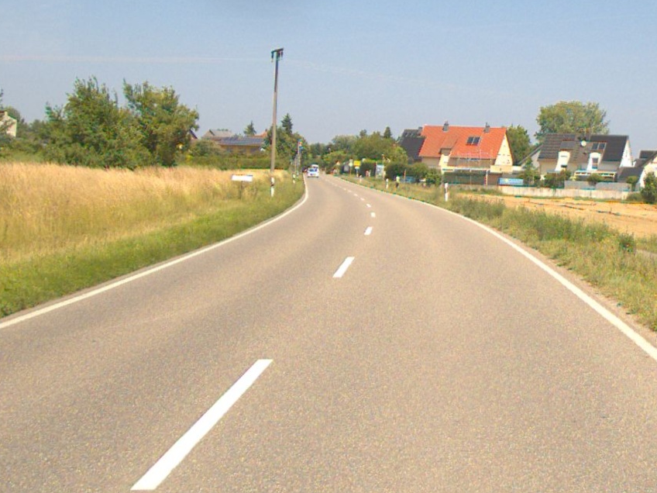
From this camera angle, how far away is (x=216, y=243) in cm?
2729

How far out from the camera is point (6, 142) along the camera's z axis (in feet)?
187

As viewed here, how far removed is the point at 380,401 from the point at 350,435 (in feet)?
3.32

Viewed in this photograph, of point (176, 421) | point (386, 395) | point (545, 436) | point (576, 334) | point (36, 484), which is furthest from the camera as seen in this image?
point (576, 334)

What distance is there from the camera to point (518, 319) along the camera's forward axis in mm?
12867

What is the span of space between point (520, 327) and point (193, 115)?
65.8 m

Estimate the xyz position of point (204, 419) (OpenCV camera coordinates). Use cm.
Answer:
(-77, 103, 806)

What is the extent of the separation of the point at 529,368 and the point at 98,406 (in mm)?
3283

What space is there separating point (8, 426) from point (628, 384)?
13.9 feet

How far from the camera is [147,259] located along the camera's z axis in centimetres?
2112

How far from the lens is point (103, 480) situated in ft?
21.7

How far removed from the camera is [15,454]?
7.21 metres

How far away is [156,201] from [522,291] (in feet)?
88.3

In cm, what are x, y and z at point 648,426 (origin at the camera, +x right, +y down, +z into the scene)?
(194, 105, 753)

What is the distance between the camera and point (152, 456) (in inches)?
276

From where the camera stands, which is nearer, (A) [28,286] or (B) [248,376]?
(B) [248,376]

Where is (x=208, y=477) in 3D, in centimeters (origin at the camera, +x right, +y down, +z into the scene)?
(-60, 110, 648)

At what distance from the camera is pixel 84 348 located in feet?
37.5

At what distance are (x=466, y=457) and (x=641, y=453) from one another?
969 mm

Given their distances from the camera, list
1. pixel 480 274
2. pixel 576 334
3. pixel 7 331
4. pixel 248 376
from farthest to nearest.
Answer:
1. pixel 480 274
2. pixel 7 331
3. pixel 576 334
4. pixel 248 376

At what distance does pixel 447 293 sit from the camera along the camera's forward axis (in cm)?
1584

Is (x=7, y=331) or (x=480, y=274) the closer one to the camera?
(x=7, y=331)

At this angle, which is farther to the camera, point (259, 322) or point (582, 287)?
point (582, 287)
